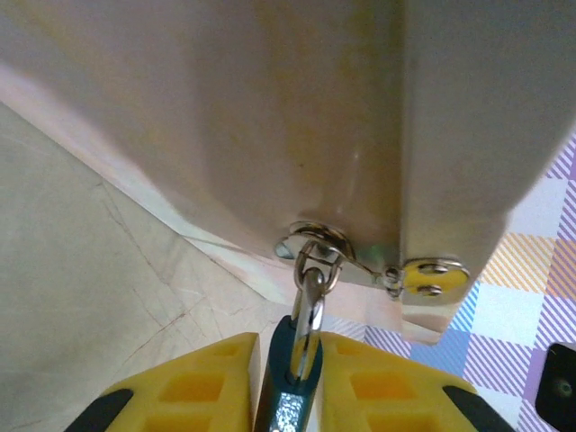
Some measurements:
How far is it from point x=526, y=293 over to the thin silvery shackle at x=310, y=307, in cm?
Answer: 61.3
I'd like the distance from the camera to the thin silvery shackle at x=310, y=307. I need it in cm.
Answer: 7.1
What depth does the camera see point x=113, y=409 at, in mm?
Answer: 57
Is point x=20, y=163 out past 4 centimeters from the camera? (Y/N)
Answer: Y.
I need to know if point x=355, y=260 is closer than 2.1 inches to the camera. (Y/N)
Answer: N.
